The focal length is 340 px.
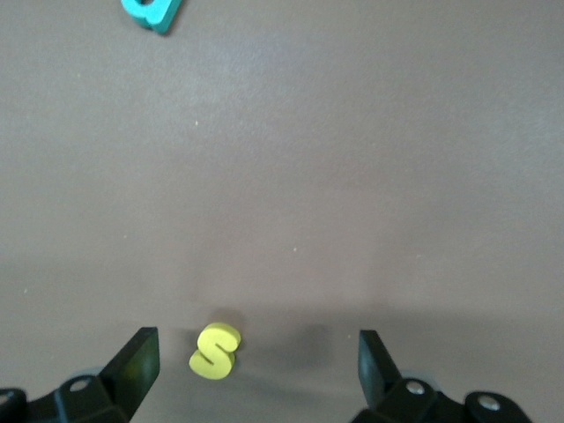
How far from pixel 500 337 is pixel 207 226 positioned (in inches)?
5.99

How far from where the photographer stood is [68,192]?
171mm

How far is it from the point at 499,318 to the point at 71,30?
0.254 meters

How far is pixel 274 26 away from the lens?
16.5cm

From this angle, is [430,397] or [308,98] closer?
[430,397]

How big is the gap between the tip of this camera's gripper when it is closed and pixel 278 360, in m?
0.016

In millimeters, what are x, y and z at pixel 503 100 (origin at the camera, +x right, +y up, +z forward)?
(105, 54, 162)

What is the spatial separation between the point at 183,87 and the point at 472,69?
5.52 inches

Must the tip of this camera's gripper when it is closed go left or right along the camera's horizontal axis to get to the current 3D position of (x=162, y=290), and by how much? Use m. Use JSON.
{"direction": "left", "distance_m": 0.050}

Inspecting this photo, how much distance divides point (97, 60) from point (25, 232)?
94 millimetres

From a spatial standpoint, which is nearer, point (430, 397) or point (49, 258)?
point (430, 397)

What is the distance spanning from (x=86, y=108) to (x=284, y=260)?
0.409 ft

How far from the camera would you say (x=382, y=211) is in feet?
0.542

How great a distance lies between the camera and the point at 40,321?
173 millimetres

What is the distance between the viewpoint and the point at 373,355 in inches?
4.86

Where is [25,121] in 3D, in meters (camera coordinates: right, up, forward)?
(-0.131, 0.046, 0.171)

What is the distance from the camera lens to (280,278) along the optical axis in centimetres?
16.8

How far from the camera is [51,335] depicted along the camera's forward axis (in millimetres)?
173

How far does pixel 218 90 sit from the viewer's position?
0.167 m

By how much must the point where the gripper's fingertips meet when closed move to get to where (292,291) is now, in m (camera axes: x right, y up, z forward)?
(0.015, 0.021, 0.004)

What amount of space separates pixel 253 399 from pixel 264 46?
0.175m

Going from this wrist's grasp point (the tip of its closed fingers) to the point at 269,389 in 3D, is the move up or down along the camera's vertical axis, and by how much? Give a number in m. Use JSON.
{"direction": "down", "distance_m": 0.028}

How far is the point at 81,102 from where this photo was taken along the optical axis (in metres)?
0.170

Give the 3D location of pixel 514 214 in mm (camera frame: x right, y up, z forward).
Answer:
(110, -1, 162)

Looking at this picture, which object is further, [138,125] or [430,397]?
[138,125]
